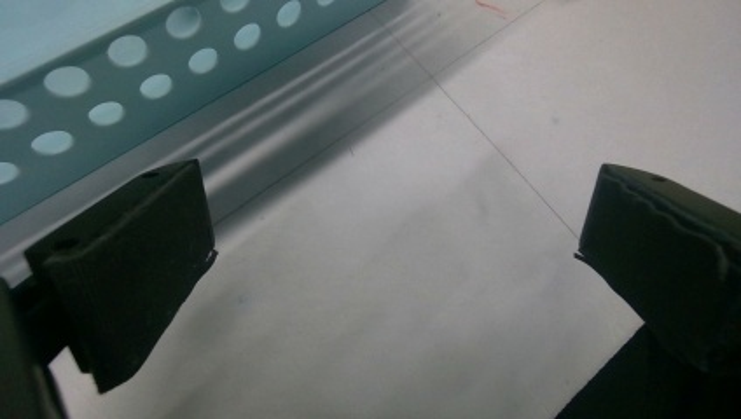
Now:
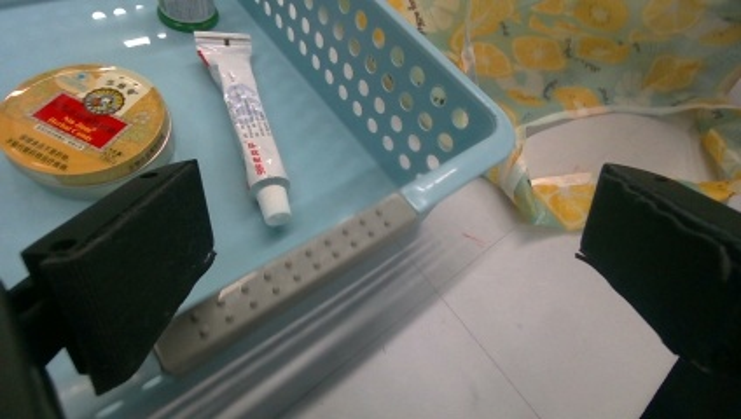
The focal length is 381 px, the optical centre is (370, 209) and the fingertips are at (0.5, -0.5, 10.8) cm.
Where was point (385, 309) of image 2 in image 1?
[355, 102]
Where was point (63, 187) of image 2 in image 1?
out of view
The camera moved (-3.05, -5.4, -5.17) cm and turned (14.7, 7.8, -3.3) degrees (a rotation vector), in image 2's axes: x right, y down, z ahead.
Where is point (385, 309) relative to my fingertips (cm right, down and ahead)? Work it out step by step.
Same point in image 1: (355, 102)
Lens distortion: small
Without the rotation = (355, 102) rotated by (-14.7, -7.8, 3.3) degrees = (307, 200)
Parallax in y = 200 - 309 = -109 px
Pixels from centre = 200 - 209 = -9 px
Depth = (focal length * move down - pixels from centre * move ahead) / parallax = (381 * (-5.4) - (-9) * (-5.17)) / (-109) = (-2057.4 - 46.53) / (-109) = -2103.93 / (-109) = 19.3 cm
Right of the camera = (x - centre x) * depth / focal length = (385 - 370) * 19.3 / 381 = 0.8 cm
Down from the camera = (y - centre y) * depth / focal length = (309 - 209) * 19.3 / 381 = 5.1 cm
From the fingertips = (right, down, depth) - fingertips = (0.8, 5.1, 19.3) - (0.5, -0.5, 10.8) = (0.3, 5.6, 8.5) cm
Between the fingers? no
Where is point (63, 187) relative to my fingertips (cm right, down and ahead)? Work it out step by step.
Same point in image 1: out of view, so can't triangulate
Estimated depth ≈ 17.1 cm
Right of the camera ≈ -14.0 cm
Down from the camera ≈ -1.0 cm
From the fingertips = (right, down, depth) - fingertips = (-14.0, -1.0, 17.1) - (0.5, -0.5, 10.8) = (-14.5, -0.5, 6.3) cm
Between the fingers? no
